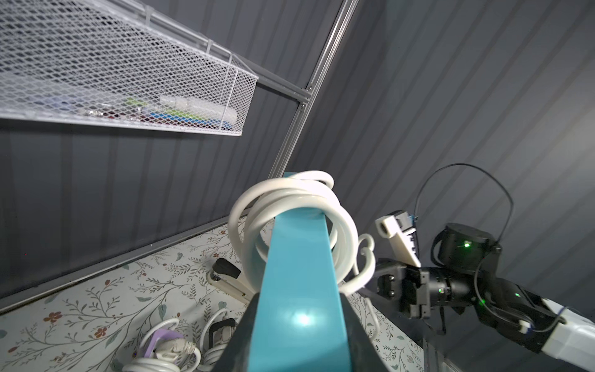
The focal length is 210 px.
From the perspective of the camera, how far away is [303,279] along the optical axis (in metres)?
0.081

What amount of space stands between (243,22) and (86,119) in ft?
1.111

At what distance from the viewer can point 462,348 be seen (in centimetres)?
62.5

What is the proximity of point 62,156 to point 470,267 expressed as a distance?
63.7 centimetres

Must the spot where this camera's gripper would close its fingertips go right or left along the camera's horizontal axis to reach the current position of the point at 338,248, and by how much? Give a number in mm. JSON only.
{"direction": "right", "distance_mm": 25}

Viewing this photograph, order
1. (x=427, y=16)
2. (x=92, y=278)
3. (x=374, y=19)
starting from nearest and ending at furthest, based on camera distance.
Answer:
(x=92, y=278) → (x=427, y=16) → (x=374, y=19)

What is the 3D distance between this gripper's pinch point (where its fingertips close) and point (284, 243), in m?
0.026

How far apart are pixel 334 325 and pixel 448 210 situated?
0.674 meters

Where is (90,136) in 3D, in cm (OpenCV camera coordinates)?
(-32.5, -7.2, 32.7)

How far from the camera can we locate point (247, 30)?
43.7 cm

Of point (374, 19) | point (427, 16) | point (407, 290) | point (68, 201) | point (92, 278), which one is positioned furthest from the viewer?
point (374, 19)

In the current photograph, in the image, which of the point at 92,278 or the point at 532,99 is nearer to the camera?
the point at 92,278

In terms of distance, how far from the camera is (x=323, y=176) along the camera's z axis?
15.6 centimetres

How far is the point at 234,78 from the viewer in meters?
0.320

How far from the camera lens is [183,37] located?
0.336 meters

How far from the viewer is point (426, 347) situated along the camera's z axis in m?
0.651

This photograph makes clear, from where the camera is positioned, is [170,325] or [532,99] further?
[532,99]

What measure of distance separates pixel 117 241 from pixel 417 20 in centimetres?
91.4

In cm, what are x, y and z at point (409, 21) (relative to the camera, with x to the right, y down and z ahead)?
(31.1, -42.7, 57.8)

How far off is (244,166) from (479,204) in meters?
0.684

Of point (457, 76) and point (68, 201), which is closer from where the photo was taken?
point (68, 201)

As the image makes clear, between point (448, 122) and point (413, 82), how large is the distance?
5.61 inches

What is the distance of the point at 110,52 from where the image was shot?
26.2cm

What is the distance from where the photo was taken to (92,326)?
0.354 metres

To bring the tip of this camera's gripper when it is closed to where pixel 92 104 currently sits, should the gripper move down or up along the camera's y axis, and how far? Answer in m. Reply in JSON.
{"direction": "up", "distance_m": 0.134}

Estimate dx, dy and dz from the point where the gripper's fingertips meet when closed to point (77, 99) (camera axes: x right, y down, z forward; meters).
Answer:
(-0.231, -0.135, 0.124)

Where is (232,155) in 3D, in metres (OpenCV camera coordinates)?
(-0.189, -0.083, 0.607)
